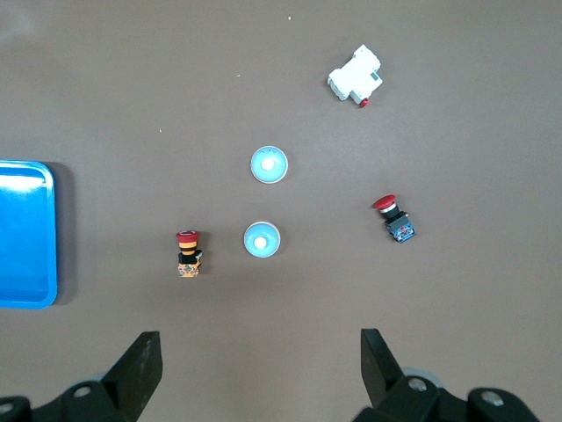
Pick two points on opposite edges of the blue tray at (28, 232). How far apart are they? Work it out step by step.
Real span ≈ 26.2 cm
Edges: (28, 162), (28, 308)
Span in pixels = 308 − 162 = 146 px
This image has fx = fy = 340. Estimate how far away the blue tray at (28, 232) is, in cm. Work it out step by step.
Depth = focal length × real span / span in pixels = 340 × 26.2 / 146 = 61.0 cm
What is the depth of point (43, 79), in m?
0.595
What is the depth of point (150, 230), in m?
0.615
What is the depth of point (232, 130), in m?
0.591
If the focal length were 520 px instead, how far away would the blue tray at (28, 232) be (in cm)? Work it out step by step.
Depth = focal length × real span / span in pixels = 520 × 26.2 / 146 = 93.3 cm
